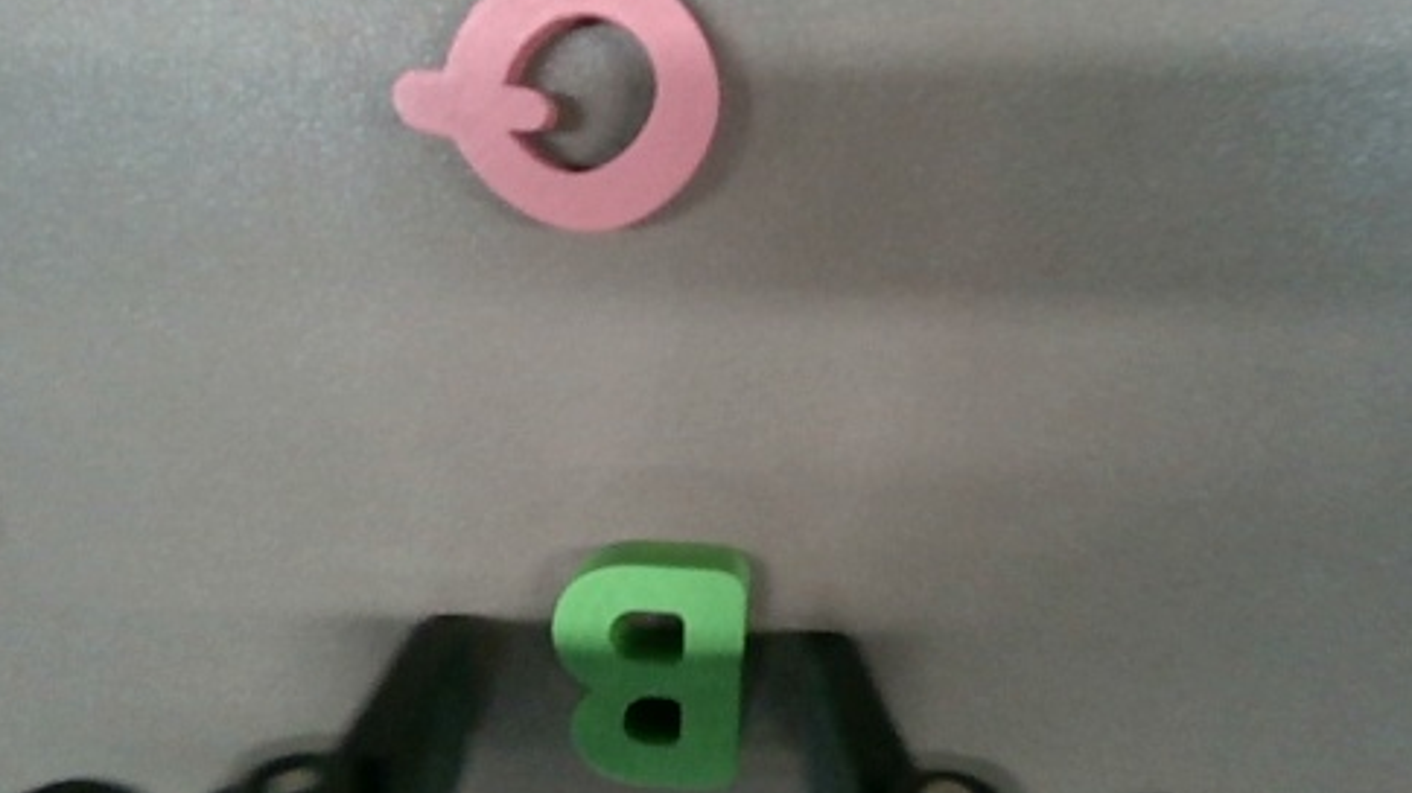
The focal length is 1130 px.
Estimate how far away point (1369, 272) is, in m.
0.140
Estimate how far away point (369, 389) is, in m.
0.150
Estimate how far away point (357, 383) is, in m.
0.150
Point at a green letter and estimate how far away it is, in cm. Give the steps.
Position in the image: (652, 613)
Endpoints: (638, 783), (655, 544)
Size in pixels = √((655 - 638)² + (783 - 544)²) = 240 px
True size ≈ 3.2 cm
Depth = focal length × true size / size in pixels = 1130 × 3.2 / 240 = 15.1 cm
